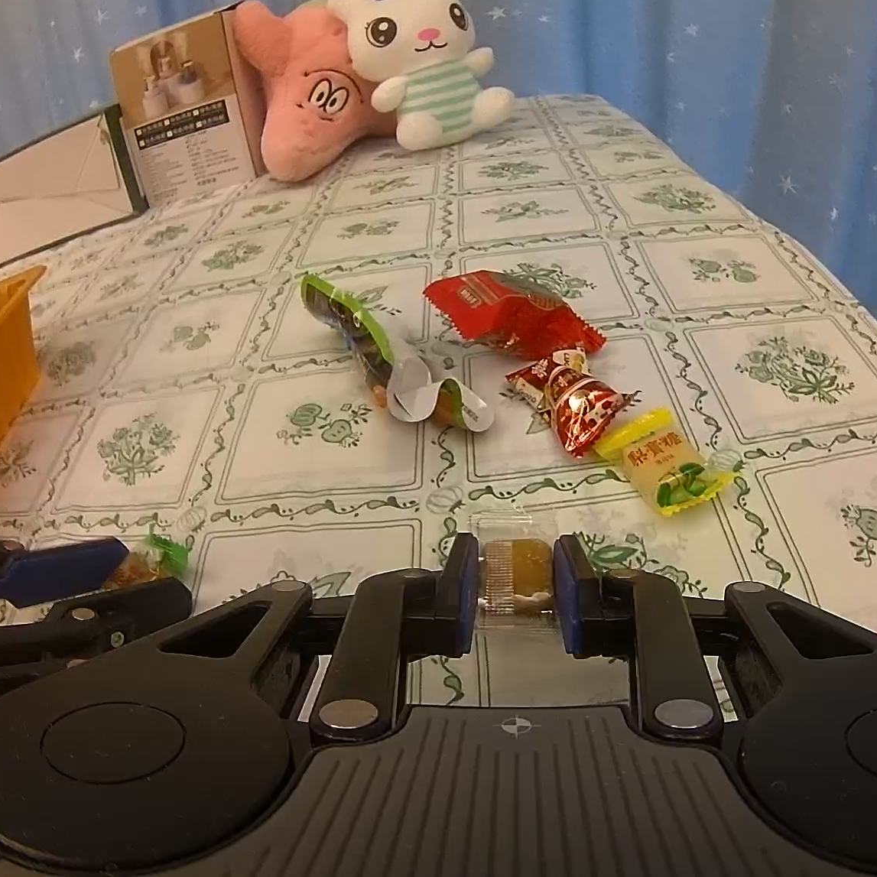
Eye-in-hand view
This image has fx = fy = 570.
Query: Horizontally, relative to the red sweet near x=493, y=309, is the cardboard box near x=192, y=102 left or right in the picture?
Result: left
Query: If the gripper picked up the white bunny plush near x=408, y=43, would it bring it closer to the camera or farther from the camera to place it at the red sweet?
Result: closer
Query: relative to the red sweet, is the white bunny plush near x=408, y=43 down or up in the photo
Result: up
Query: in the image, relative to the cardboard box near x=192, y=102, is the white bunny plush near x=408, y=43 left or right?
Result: right
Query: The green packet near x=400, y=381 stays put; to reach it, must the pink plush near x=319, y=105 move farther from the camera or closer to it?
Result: closer
